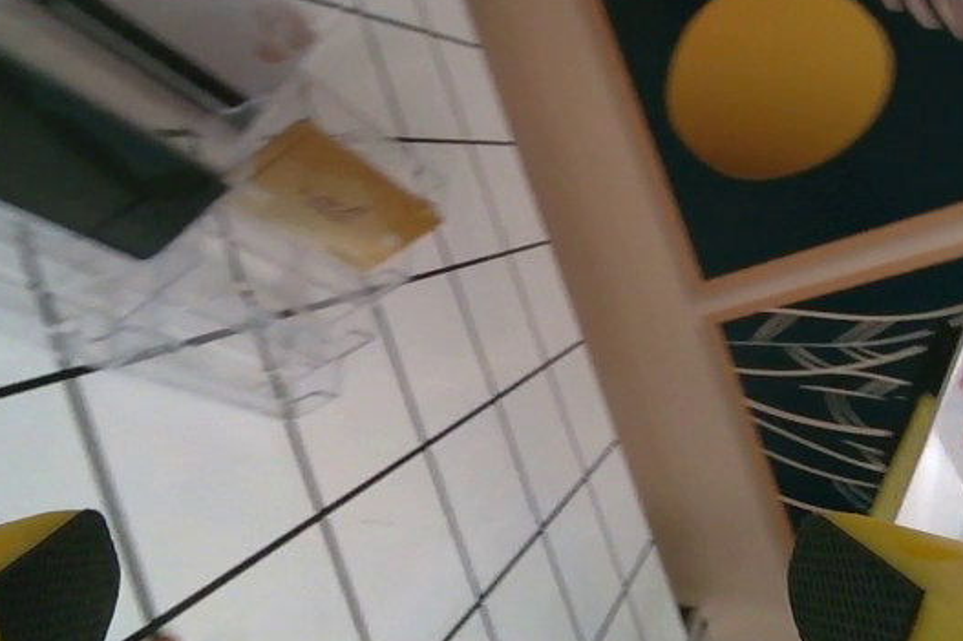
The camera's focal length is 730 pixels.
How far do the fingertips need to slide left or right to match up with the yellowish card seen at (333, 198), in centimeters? 4.9 left
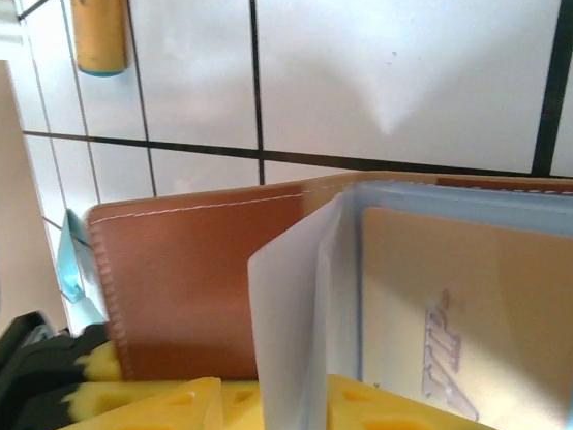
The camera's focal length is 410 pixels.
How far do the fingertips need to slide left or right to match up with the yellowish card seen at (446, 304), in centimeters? 5.0 right
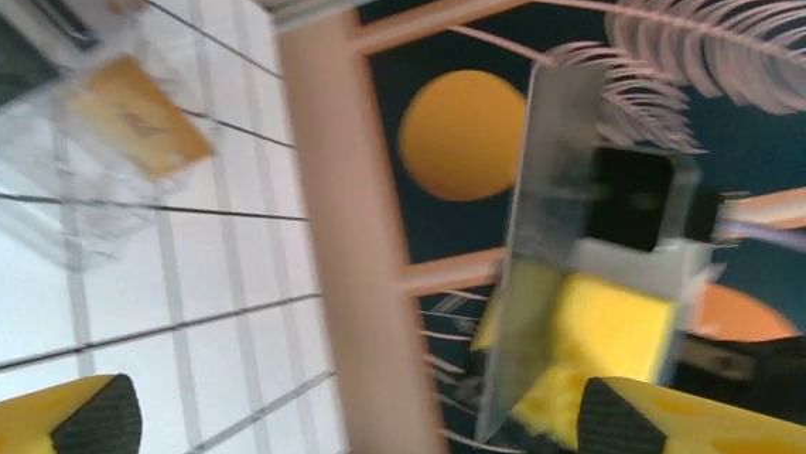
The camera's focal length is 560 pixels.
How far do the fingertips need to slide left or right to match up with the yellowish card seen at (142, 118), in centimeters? 13.4 left
